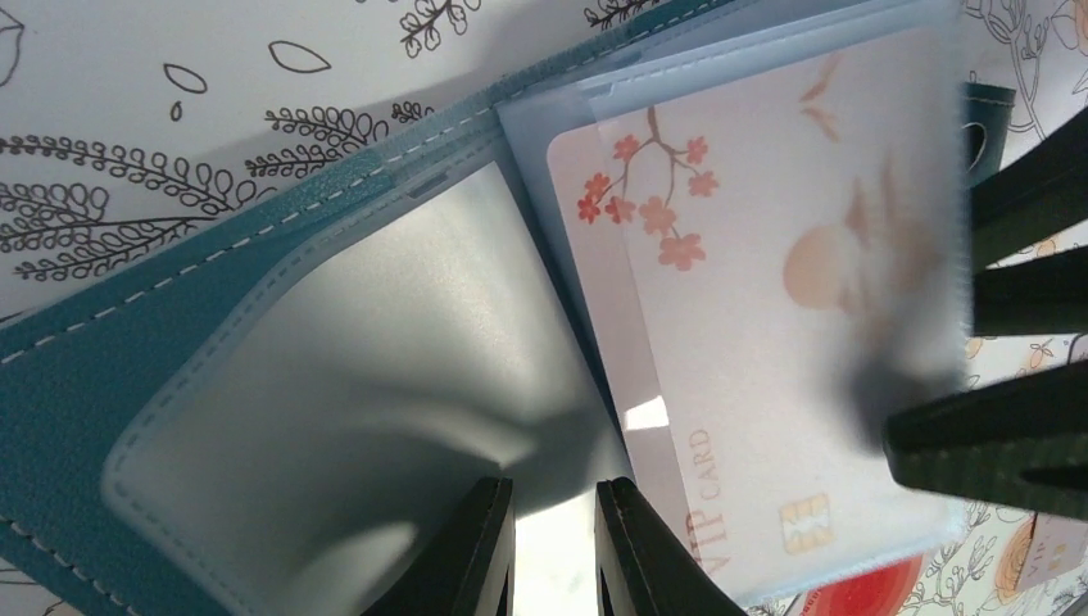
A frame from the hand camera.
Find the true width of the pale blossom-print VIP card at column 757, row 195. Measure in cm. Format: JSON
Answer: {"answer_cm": 5.7}
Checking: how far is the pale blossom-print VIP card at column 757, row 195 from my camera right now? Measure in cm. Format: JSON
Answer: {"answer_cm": 7.6}
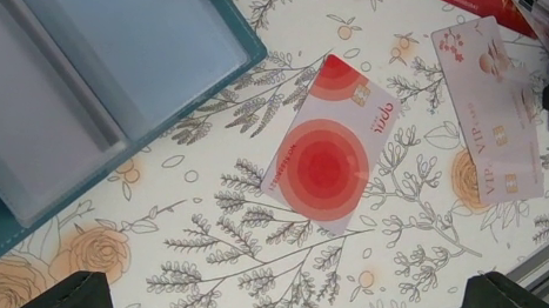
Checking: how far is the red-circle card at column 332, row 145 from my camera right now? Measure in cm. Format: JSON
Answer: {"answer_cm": 27.6}
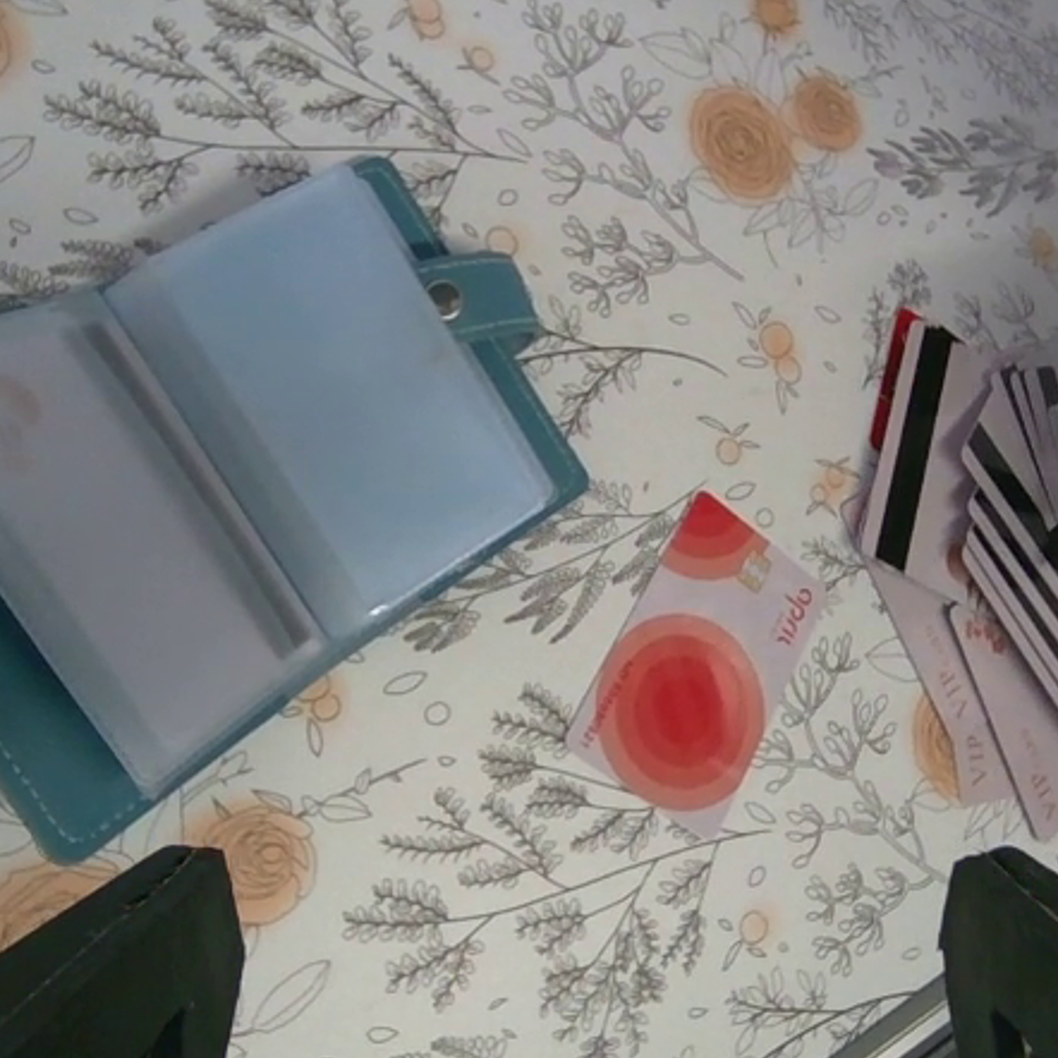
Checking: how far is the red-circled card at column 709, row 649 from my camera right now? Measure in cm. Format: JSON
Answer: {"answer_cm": 29.6}
